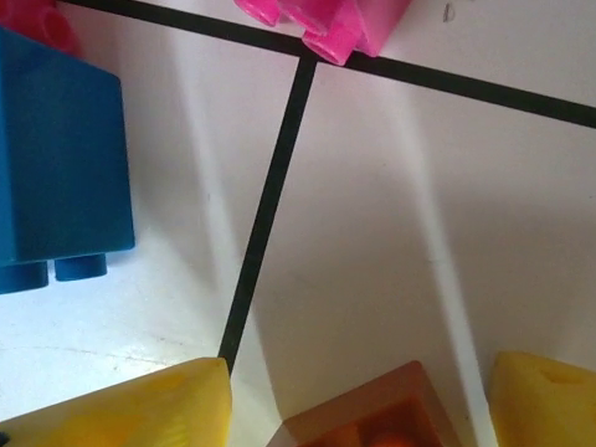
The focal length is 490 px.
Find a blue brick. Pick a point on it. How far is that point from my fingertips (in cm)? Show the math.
Where the fingertips would meet: at (359, 382), depth ≈ 9.3 cm
Blue brick: at (41, 193), depth ≈ 8.2 cm
Ahead = object depth - fingertip depth = 8.2 - 9.3 = -1.1 cm
Right of the fingertips ≈ -5.4 cm
Down from the fingertips ≈ -3.6 cm
Straight-line distance = √(ahead² + right² + down²) = √((-1.1)² + (-5.4)² + (-3.6)²) = 6.6 cm
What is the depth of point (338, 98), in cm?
10.0
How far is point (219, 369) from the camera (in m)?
0.087
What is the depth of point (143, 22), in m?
0.107
